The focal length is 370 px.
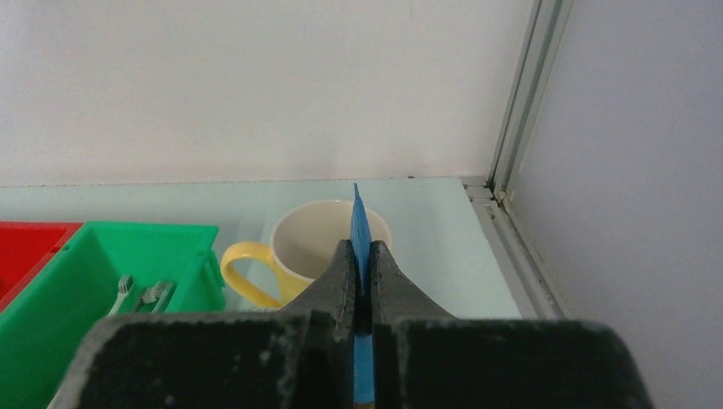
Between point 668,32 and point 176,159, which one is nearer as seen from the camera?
point 668,32

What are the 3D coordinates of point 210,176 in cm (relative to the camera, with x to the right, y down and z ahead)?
(-22.5, -4.3, 53.2)

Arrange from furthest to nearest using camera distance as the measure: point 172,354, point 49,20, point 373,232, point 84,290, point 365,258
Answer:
point 49,20 > point 84,290 > point 373,232 > point 365,258 > point 172,354

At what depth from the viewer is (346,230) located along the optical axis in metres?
0.280

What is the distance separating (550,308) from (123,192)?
1.818 ft

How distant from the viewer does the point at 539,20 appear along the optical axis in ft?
1.372

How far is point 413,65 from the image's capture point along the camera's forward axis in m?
0.455

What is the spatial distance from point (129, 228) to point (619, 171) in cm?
44.1

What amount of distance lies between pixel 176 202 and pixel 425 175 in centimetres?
35.1

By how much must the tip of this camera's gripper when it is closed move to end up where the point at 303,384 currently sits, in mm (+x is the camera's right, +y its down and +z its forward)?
(-6, 1, -112)

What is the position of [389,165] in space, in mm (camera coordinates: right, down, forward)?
(36, -60, 541)

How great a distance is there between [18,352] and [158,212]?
234mm

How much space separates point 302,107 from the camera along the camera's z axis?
0.479m

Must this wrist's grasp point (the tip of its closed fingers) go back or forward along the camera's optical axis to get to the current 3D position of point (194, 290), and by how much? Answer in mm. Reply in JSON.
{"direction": "forward", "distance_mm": 132}

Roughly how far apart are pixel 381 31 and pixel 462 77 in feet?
0.394

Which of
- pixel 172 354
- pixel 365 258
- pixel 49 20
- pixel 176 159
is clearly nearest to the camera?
pixel 172 354

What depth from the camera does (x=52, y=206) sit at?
47.4cm

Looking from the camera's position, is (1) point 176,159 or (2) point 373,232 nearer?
(2) point 373,232

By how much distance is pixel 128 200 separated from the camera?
486 mm

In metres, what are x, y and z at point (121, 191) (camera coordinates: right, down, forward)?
(-0.335, -0.021, 0.502)

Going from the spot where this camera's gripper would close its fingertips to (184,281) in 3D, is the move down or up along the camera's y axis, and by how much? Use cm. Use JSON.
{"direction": "down", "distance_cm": 4.0}

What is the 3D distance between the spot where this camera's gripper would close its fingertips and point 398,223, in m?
0.304

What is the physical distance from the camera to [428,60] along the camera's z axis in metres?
0.453

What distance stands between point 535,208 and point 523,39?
210mm

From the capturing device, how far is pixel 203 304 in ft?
0.980

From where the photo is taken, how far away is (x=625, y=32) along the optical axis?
0.318m

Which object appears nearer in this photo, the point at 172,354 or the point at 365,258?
the point at 172,354
